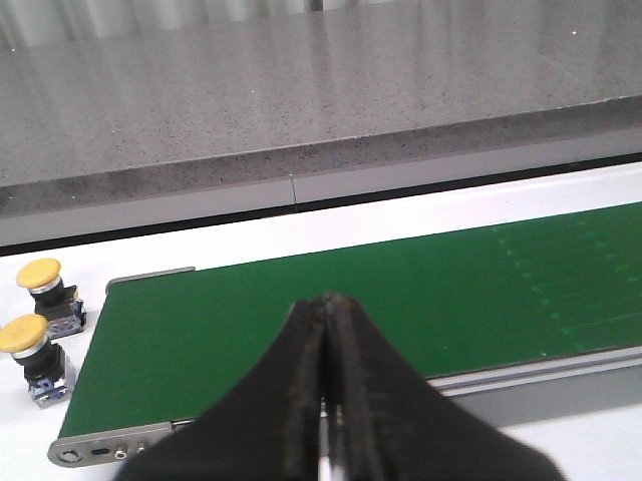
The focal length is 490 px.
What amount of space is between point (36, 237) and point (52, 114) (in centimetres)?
21.0

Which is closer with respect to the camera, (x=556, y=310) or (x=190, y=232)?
(x=556, y=310)

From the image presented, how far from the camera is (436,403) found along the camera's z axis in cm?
6.9

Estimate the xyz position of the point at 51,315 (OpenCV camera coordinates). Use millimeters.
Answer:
(-255, 92, 468)

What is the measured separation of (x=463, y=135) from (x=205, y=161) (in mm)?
303

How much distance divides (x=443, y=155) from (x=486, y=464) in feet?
1.869

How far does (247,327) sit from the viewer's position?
38.2cm

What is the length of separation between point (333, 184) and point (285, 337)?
51.9 centimetres

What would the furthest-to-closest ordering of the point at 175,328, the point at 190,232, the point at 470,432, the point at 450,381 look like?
1. the point at 190,232
2. the point at 175,328
3. the point at 450,381
4. the point at 470,432

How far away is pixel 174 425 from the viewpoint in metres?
0.319

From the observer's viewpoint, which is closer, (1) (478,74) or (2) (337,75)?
(1) (478,74)

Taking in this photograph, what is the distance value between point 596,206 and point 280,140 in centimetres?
37.1

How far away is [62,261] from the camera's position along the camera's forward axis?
1.920ft

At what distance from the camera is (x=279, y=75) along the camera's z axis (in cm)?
76.4

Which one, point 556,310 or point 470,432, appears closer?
point 470,432

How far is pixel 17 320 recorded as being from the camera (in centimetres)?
40.3

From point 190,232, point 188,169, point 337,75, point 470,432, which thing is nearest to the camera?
point 470,432

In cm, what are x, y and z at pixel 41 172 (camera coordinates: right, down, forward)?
(-32.0, -5.2, 56.7)

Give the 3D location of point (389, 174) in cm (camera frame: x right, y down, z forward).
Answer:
(8.4, -5.4, 60.9)

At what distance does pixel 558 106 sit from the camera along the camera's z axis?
1.892 ft

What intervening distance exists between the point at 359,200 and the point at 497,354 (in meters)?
0.320

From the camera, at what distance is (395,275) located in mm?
411

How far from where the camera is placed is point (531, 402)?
38.1 cm
